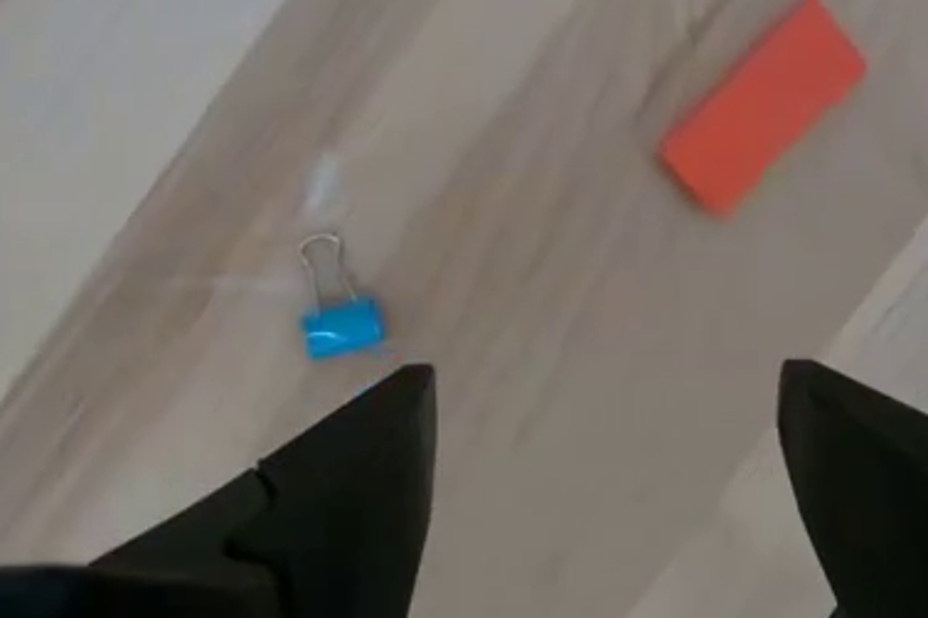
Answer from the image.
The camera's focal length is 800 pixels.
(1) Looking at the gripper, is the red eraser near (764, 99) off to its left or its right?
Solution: right
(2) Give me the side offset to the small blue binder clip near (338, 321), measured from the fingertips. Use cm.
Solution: left: 4.8 cm
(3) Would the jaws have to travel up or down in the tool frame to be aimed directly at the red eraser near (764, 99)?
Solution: up
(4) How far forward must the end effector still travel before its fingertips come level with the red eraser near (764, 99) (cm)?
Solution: roughly 7.0 cm
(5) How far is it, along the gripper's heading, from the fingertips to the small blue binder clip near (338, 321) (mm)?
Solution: roughly 49 mm
